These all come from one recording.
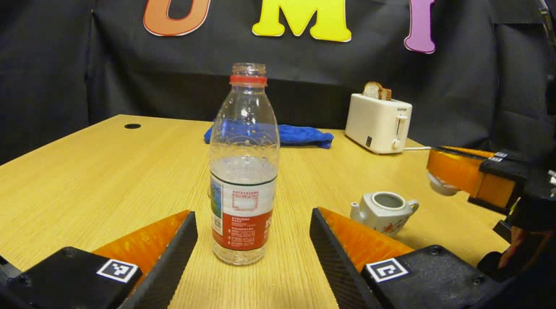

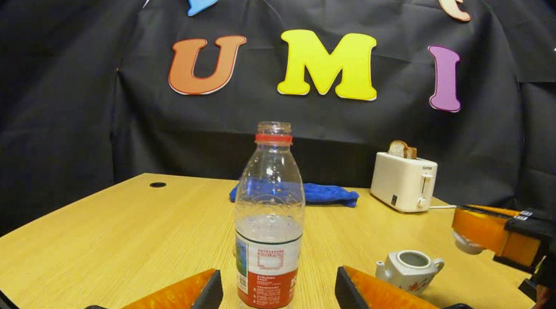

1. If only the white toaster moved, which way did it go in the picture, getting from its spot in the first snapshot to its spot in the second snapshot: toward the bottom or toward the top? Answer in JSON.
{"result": "toward the bottom"}
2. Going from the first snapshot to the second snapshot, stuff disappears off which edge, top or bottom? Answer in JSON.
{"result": "bottom"}
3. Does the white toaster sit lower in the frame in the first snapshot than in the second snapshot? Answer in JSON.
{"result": "no"}
